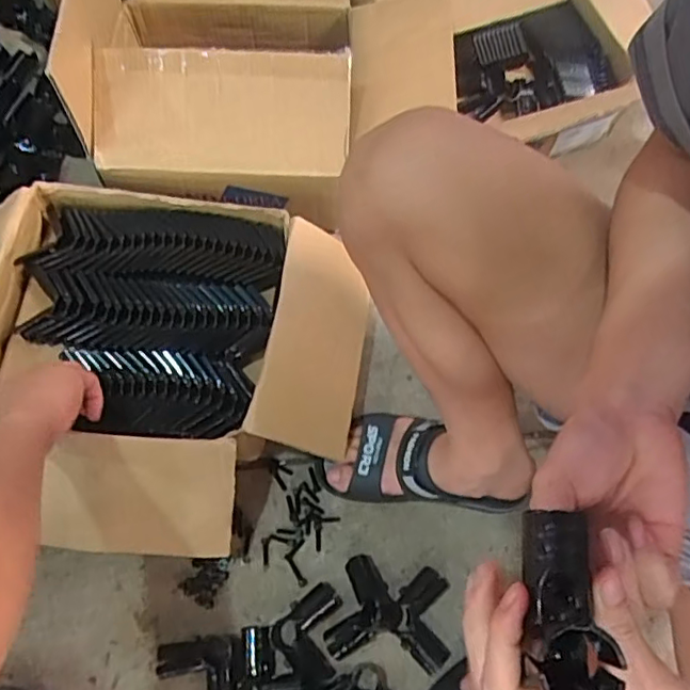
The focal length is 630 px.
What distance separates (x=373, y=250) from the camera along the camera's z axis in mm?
481

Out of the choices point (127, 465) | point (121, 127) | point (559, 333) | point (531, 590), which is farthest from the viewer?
point (121, 127)

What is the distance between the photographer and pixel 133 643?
71.0 centimetres

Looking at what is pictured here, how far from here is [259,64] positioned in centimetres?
73.2

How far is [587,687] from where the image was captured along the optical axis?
0.27 metres

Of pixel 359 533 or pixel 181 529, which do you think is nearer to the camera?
pixel 181 529

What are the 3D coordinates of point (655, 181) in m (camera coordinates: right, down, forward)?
(0.215, -0.113, 0.431)

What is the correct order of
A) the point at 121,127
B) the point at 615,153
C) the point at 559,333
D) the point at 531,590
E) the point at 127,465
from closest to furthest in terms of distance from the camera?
the point at 531,590, the point at 559,333, the point at 127,465, the point at 121,127, the point at 615,153

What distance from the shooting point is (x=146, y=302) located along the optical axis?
0.73 m

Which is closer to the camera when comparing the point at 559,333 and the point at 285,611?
the point at 559,333

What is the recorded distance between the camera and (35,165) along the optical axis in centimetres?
91.1

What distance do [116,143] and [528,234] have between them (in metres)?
0.52

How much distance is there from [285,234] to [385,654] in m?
0.49

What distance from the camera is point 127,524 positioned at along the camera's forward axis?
2.194ft

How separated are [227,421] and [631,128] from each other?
74.6 centimetres

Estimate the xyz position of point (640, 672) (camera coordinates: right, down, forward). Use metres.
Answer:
(0.136, 0.150, 0.286)

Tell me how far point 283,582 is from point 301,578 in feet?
0.07

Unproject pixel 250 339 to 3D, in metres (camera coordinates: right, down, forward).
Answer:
(-0.107, -0.006, 0.714)

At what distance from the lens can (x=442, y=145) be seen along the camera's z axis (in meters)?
0.42

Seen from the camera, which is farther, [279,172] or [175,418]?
[279,172]

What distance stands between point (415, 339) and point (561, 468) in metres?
0.22

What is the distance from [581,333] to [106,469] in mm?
481

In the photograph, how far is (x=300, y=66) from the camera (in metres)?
0.74
